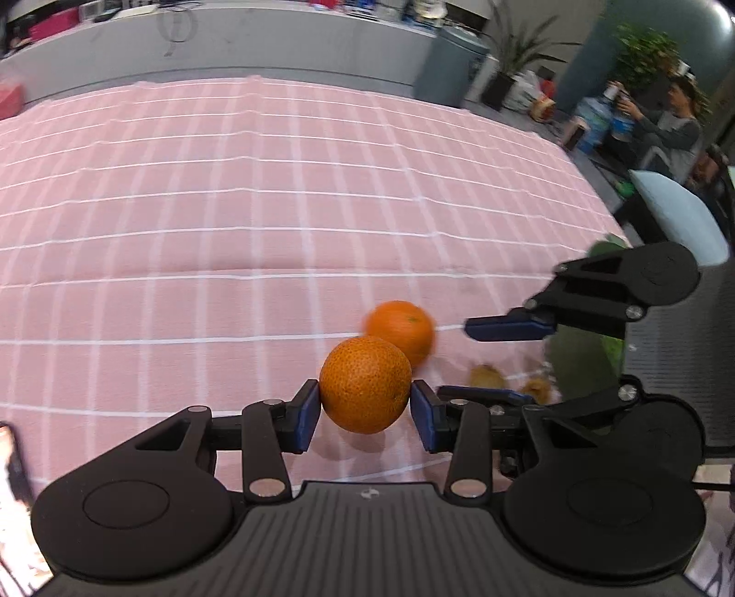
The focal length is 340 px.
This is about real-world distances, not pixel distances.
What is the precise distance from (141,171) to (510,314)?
33.4cm

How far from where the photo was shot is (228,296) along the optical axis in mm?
220

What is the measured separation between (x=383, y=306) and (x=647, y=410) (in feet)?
0.53

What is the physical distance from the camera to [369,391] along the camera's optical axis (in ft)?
0.47

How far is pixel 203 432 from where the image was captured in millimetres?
81

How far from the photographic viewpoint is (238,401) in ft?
0.62

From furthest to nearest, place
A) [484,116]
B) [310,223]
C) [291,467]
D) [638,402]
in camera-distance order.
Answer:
[484,116]
[310,223]
[291,467]
[638,402]

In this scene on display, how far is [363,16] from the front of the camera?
1.15 m

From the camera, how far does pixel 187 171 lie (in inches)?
10.50

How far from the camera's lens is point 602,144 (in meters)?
1.88

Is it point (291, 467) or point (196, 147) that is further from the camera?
point (196, 147)

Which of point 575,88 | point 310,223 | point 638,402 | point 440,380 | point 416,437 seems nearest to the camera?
point 638,402

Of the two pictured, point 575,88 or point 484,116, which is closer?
point 484,116

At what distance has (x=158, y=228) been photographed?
0.23m

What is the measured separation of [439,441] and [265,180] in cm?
26.8

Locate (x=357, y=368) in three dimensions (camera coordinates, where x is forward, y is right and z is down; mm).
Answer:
(145, -5, 27)

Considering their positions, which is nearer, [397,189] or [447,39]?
[397,189]

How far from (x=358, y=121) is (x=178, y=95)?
0.799 ft

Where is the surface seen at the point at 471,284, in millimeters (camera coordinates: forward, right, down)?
(291, 90, -20)

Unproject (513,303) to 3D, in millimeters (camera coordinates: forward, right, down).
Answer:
(295, 133, -2)

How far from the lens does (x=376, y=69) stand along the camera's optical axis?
4.493 feet

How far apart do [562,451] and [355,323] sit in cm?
18.2

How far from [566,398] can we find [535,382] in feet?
0.12
